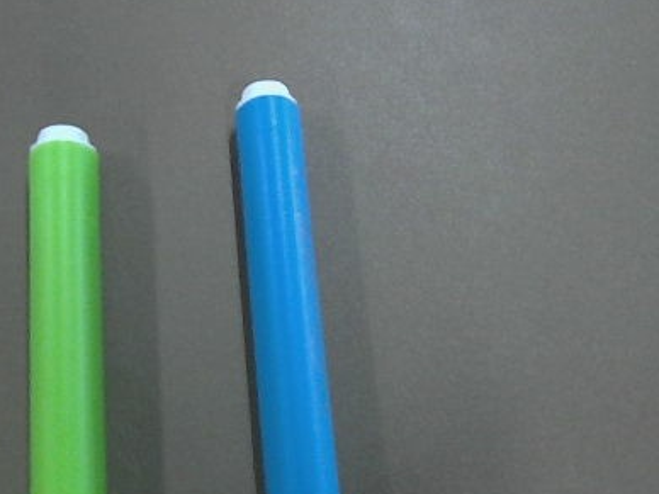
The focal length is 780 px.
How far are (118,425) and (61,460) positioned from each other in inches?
0.69

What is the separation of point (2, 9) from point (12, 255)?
67 mm

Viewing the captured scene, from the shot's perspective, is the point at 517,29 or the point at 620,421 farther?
the point at 517,29

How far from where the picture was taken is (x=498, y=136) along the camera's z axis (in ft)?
0.660

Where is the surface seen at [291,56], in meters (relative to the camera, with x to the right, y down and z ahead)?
(-0.010, -0.050, 0.202)

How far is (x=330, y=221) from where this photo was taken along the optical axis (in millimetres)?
191

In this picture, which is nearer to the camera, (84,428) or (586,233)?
(84,428)

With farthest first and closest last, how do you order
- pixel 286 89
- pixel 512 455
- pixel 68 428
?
pixel 286 89, pixel 512 455, pixel 68 428

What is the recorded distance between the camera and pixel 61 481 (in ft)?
0.510

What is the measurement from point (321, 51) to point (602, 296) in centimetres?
9.2

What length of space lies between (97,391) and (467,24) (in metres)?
0.133

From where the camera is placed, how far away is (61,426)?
0.158 metres

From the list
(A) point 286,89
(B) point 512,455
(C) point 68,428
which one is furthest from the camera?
(A) point 286,89

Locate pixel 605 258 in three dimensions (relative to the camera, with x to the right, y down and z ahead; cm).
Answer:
(6.7, 0.3, 19.5)

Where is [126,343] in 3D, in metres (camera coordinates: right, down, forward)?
(-0.046, 0.022, 0.177)

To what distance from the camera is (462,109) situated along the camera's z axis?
20.3 centimetres

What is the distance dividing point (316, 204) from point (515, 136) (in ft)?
0.178

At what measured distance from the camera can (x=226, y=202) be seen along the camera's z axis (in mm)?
189

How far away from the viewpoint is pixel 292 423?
164mm

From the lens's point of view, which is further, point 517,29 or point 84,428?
point 517,29

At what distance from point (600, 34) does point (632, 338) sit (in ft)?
0.269

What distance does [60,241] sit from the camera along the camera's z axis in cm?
16.8

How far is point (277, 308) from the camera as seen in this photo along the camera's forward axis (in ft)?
0.559
